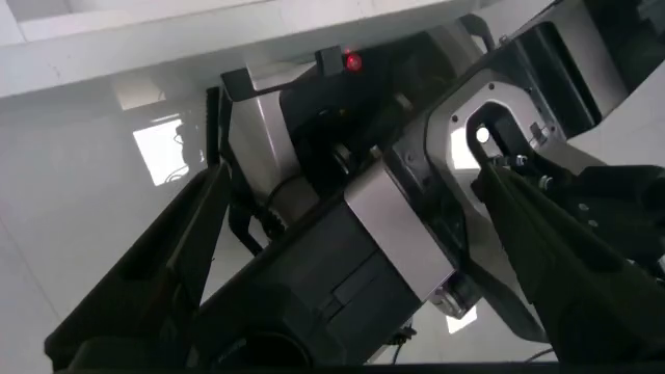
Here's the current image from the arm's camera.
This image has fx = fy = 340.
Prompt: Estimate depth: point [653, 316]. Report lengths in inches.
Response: About 2.6 inches.

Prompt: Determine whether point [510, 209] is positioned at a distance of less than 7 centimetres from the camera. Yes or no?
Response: No.

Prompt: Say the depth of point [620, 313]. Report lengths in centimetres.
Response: About 6.6 centimetres.

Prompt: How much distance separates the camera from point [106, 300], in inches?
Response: About 2.9 inches.

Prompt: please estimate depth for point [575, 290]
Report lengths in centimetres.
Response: About 7.6 centimetres.

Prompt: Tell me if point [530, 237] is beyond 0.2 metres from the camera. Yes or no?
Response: No.

